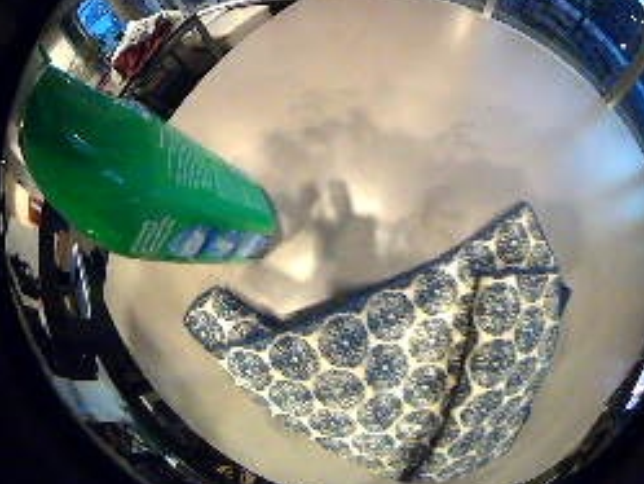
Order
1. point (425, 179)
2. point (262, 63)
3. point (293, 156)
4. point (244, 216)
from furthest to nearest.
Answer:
point (262, 63)
point (293, 156)
point (425, 179)
point (244, 216)

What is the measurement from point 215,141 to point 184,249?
0.19 metres

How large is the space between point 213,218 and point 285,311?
0.11 meters

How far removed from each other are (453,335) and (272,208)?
199 millimetres

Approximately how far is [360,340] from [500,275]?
117mm

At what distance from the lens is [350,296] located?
16.3 cm

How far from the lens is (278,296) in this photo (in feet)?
0.59

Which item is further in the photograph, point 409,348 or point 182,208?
point 409,348

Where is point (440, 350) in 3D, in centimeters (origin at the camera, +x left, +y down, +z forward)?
(-9.4, 9.7, 13.8)

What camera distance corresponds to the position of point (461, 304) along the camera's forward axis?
0.14 m

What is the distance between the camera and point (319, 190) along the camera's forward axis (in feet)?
0.59

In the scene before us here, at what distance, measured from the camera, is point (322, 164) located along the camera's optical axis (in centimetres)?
18.3

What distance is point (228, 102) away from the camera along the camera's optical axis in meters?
0.23

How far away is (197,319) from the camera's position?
161mm

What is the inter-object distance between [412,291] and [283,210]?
0.14 m

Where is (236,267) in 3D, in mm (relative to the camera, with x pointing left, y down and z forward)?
(86, 28, 195)

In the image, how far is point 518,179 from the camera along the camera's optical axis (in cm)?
13.0

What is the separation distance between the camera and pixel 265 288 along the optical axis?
0.18 metres

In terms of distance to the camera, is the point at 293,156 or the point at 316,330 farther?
the point at 293,156

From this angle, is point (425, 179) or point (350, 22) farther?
point (350, 22)

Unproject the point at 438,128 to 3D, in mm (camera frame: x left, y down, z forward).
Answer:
(-119, -115, 155)

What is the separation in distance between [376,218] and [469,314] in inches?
4.71

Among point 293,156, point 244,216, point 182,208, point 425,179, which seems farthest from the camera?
point 293,156
